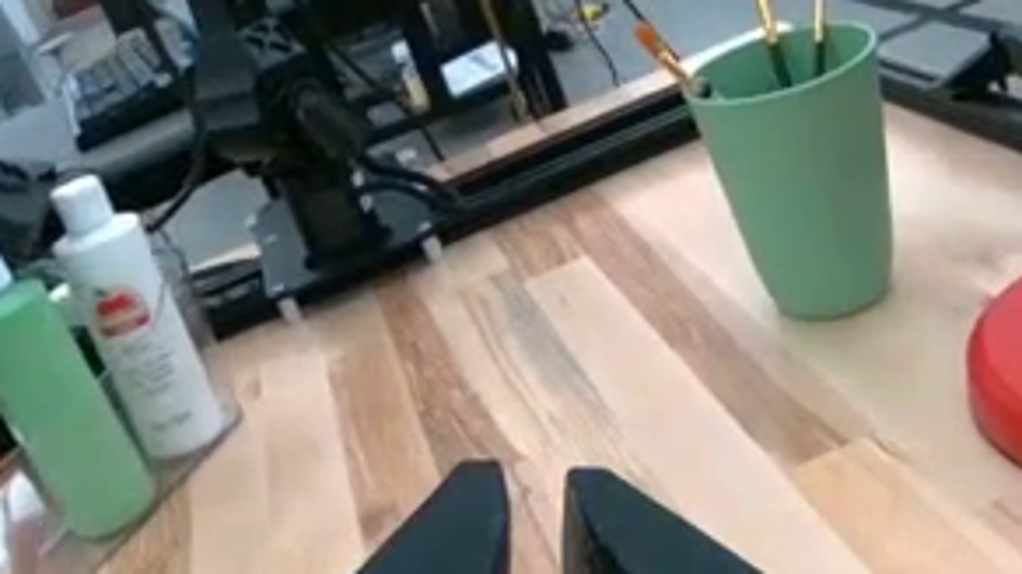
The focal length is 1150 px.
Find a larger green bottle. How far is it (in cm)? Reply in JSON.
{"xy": [85, 463], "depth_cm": 59.6}
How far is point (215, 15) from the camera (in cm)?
71.3
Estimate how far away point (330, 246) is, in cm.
79.6
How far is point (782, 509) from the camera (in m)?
0.445
